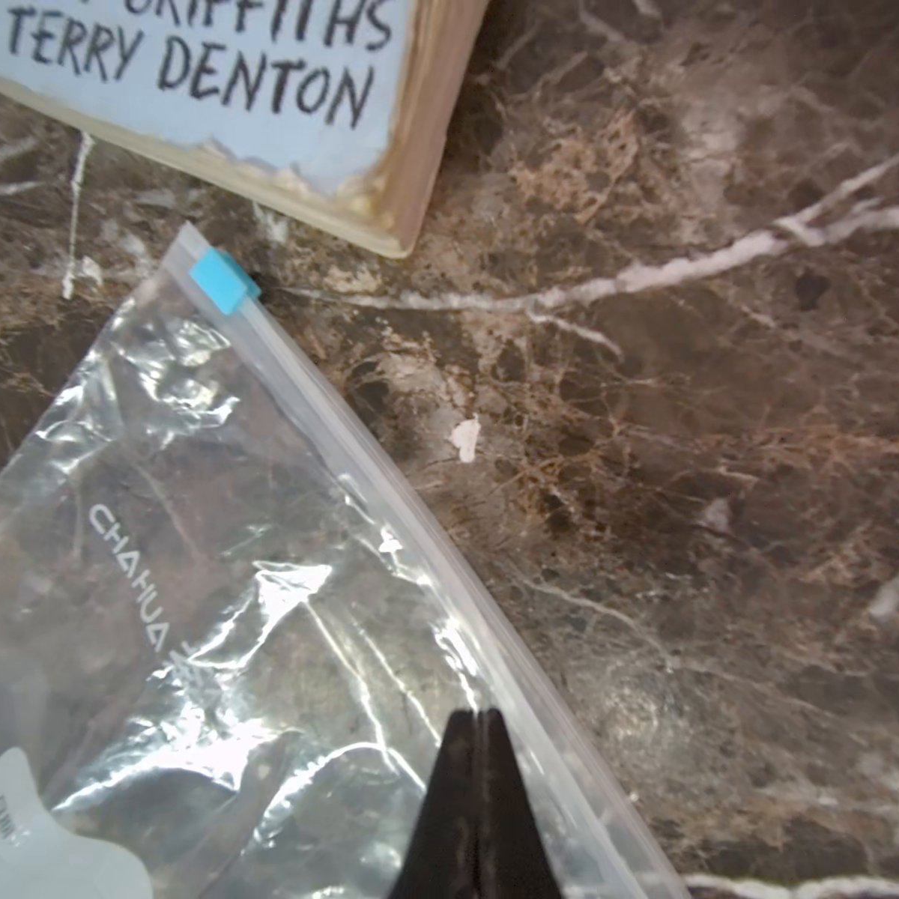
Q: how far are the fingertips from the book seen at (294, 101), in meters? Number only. 0.125
